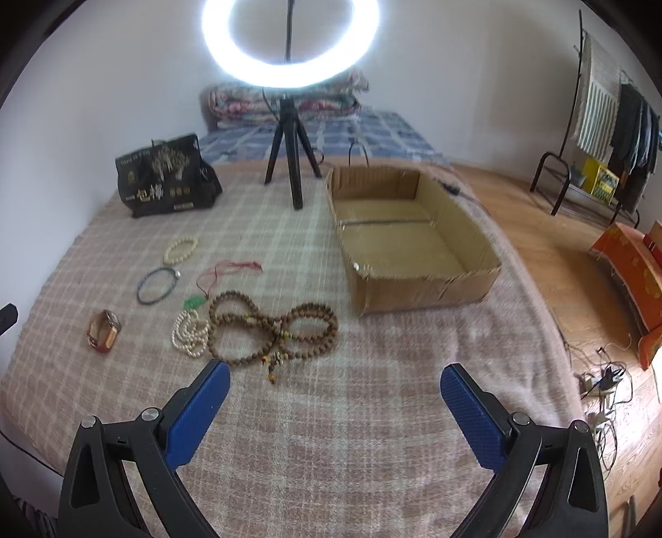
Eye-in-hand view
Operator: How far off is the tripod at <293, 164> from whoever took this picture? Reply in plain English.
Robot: Along the camera's viewing axis, the tripod at <293, 164> is 40 cm out.
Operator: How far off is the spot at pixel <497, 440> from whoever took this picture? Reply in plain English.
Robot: Along the camera's viewing axis, the spot at pixel <497, 440> is 5 cm out.
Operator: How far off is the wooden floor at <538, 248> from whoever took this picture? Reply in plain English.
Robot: Along the camera's viewing axis, the wooden floor at <538, 248> is 92 cm out.
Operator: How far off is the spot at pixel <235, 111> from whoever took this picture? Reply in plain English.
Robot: Along the camera's viewing axis, the spot at pixel <235, 111> is 92 cm out.
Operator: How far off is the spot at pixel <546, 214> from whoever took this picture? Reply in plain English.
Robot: Along the camera's viewing axis, the spot at pixel <546, 214> is 117 cm out.
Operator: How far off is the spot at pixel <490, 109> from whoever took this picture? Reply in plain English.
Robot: Along the camera's viewing axis, the spot at pixel <490, 109> is 119 cm out.
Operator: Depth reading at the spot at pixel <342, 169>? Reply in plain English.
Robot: In this image, the depth of the spot at pixel <342, 169> is roughly 39 cm.
